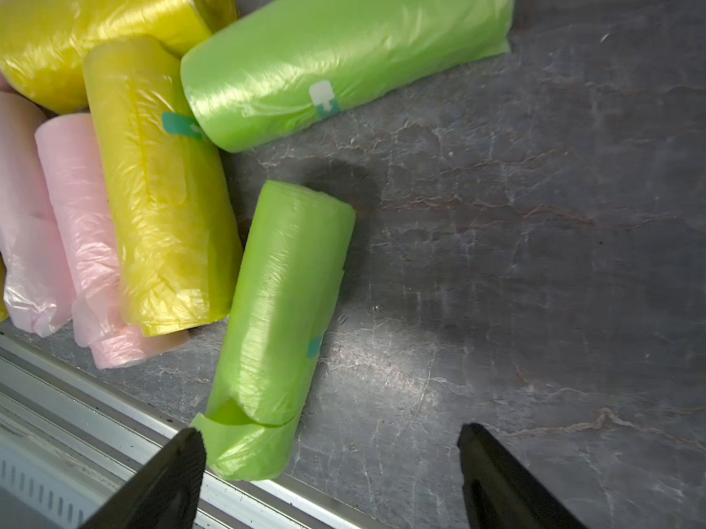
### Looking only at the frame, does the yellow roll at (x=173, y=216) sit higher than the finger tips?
Yes.

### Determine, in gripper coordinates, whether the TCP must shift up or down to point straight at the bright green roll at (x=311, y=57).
It's up.

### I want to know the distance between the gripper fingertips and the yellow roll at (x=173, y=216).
4.8 in from the fingertips.

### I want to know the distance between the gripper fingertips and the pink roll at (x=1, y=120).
10.2 in from the fingertips.

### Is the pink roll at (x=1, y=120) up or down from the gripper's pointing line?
To aim directly at the pink roll at (x=1, y=120), the end effector must shift, in its own frame, up.

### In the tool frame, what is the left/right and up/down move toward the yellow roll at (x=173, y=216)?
Move 3.0 in to the left and 1.7 in up.

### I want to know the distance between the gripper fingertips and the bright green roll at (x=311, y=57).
5.7 in from the fingertips.

